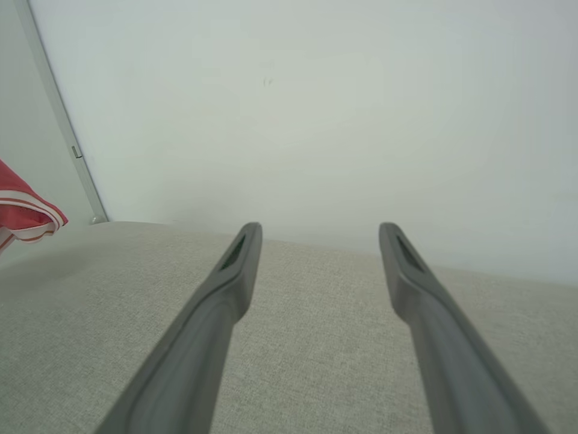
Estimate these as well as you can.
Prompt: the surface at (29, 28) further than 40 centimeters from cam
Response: yes

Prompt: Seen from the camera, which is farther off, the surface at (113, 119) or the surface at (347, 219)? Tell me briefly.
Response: The surface at (113, 119) is deeper.

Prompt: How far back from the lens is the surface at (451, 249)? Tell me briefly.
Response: 53.8 centimeters from the camera.

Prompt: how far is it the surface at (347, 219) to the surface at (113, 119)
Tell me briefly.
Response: They're about 65.9 centimeters apart.

